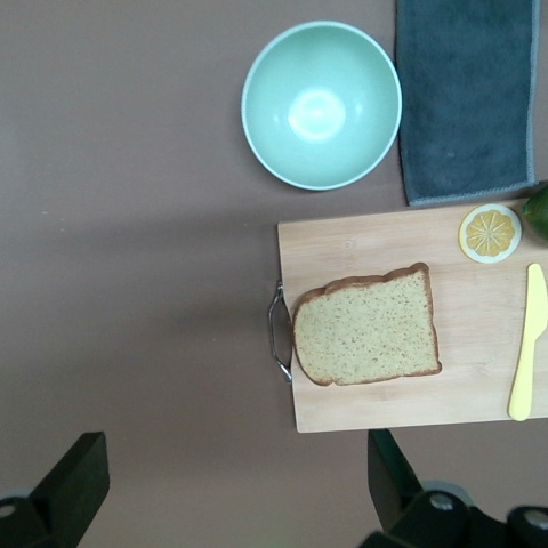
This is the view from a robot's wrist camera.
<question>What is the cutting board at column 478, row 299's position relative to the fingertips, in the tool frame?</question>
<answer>22.9 cm to the right, 0.2 cm up, 28.4 cm forward</answer>
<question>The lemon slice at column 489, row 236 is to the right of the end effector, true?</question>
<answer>yes</answer>
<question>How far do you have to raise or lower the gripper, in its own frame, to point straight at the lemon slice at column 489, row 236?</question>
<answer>6.6 cm up</answer>
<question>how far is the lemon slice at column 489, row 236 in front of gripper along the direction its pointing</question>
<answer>27.1 cm</answer>
